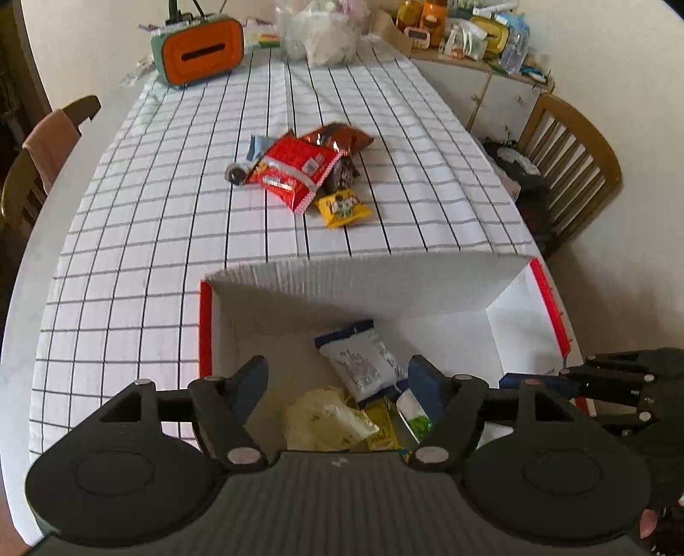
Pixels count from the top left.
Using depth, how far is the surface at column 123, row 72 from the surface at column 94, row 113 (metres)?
Around 0.322 m.
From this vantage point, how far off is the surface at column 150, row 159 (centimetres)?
Looks like 42.0 cm.
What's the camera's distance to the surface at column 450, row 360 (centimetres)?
Around 30.4 cm.
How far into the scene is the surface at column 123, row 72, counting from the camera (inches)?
It's about 28.4 in away.
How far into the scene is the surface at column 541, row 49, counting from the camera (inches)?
Depth: 30.3 in.
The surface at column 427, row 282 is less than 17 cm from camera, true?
no
